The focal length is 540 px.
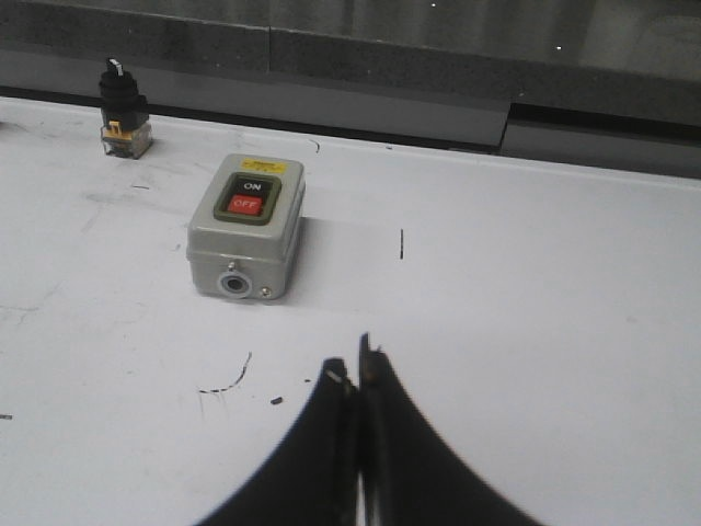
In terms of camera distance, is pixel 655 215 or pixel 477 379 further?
pixel 655 215

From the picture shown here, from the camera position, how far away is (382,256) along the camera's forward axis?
0.385 metres

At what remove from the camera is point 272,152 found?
49.3 centimetres

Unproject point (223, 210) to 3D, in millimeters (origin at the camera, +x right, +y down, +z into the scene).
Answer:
(-72, -23, 316)

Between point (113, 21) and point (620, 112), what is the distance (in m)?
0.452

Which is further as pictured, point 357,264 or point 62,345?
point 357,264

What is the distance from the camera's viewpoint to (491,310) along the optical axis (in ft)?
1.145

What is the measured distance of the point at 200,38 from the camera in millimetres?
477

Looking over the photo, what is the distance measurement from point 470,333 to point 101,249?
0.246 m

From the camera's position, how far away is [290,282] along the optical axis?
1.159 feet

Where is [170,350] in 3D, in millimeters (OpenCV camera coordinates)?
(-97, 55, 298)

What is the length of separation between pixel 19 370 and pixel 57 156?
0.234m

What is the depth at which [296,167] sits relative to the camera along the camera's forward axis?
1.224ft

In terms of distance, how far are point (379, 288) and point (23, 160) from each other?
0.311m

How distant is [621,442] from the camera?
0.911ft

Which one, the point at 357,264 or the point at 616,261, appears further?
the point at 616,261

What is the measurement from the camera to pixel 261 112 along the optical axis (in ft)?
1.746

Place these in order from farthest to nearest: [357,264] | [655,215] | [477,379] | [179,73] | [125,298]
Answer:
1. [179,73]
2. [655,215]
3. [357,264]
4. [125,298]
5. [477,379]

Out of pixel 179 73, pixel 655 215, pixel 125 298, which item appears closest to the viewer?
pixel 125 298

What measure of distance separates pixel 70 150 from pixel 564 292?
16.07 inches

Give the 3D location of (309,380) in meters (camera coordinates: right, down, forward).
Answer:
(-0.020, 0.071, 0.292)

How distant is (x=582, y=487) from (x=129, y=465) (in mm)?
208

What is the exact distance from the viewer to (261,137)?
515 millimetres
